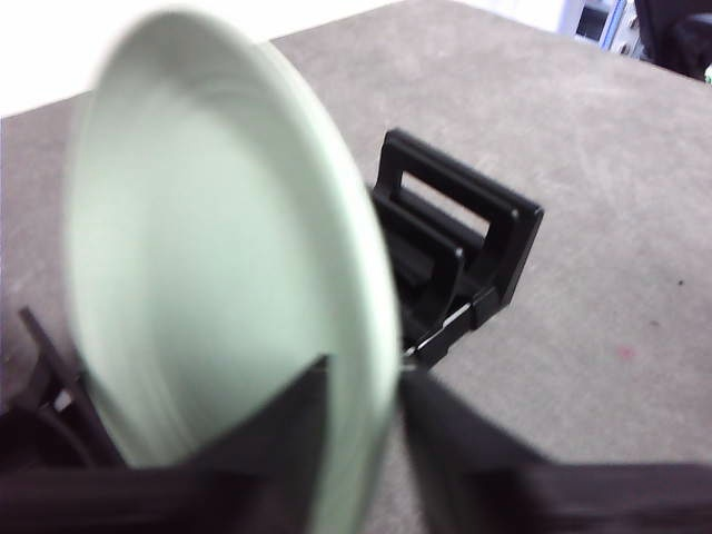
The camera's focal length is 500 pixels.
**Relative to my fingertips, how far to the side is the pale green plate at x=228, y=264?**
Left: 4.4 centimetres

**Project the fingertip-to-pale green plate vector onto the approach axis: how long is it?**
3.8 centimetres

